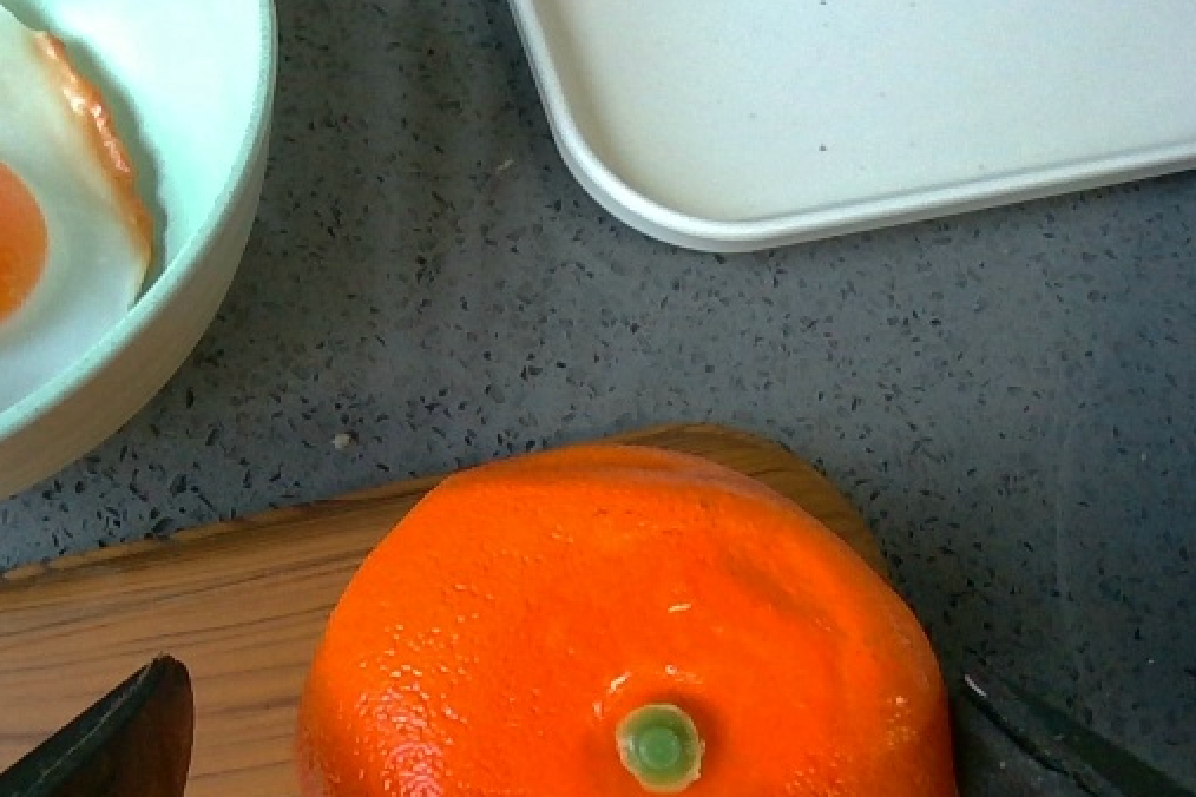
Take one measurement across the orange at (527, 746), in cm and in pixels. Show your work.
Physical size ~ 6.5 cm
Edges: (298, 746), (949, 746)
Size in pixels = 949 - 298 = 651 px
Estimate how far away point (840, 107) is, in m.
0.20
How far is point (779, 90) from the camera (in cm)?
20.4
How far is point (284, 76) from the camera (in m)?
0.20
